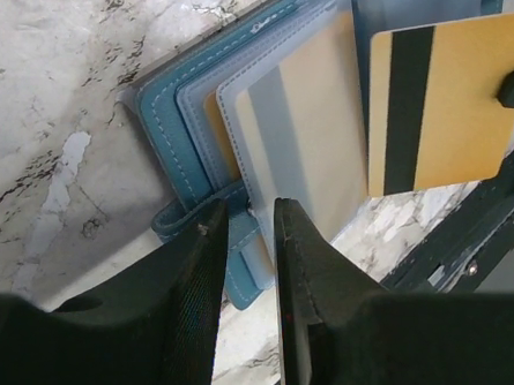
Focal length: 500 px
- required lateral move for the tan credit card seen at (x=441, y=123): right
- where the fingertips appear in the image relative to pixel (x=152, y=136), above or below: below
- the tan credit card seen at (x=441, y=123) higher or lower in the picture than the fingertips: higher
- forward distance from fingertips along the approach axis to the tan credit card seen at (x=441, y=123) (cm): 4
